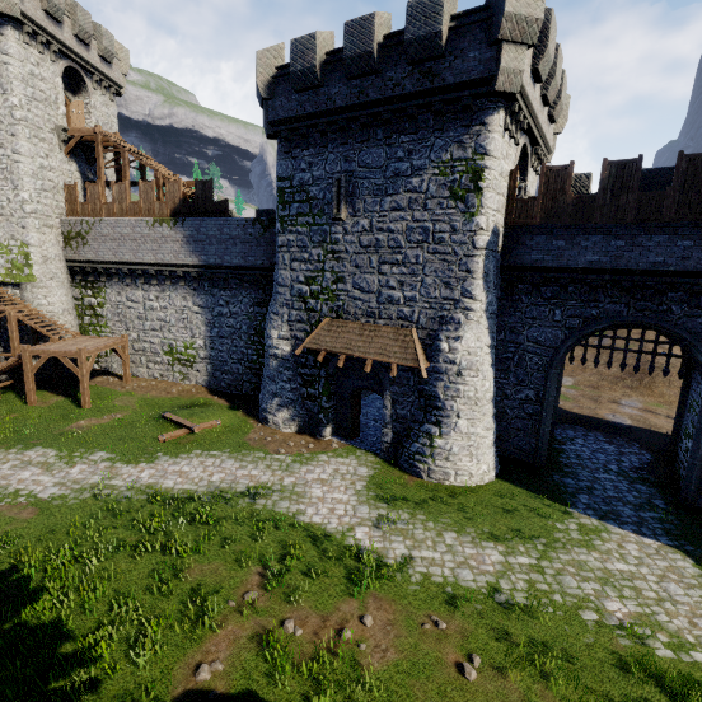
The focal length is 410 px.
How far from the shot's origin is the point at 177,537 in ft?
38.5

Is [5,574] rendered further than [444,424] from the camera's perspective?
No

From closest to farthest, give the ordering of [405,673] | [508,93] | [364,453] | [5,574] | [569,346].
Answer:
[405,673], [5,574], [508,93], [569,346], [364,453]

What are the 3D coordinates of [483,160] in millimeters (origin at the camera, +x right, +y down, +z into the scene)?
(4582, -6600, 14199)

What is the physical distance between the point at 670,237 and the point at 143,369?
27.7 m

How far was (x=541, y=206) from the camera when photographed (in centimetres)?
1578

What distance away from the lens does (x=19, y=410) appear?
2059 cm

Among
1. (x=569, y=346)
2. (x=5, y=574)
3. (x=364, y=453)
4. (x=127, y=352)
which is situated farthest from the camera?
(x=127, y=352)

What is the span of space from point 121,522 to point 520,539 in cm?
1259

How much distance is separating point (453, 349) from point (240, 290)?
1309 cm

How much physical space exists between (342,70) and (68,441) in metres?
19.5

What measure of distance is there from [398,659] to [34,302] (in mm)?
26669

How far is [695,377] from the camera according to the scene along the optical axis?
17286 millimetres

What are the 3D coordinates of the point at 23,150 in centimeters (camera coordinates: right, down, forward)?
(-1848, -1130, 2214)

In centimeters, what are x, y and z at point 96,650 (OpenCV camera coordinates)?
(-545, 638, 857)

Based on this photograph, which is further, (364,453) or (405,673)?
(364,453)

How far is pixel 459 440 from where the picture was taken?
51.9 feet

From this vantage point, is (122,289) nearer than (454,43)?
No

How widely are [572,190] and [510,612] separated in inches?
690

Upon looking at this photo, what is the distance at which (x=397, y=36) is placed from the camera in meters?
14.6

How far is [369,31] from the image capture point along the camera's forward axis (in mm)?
14462

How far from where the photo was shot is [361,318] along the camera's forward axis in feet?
57.9

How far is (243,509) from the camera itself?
13737mm
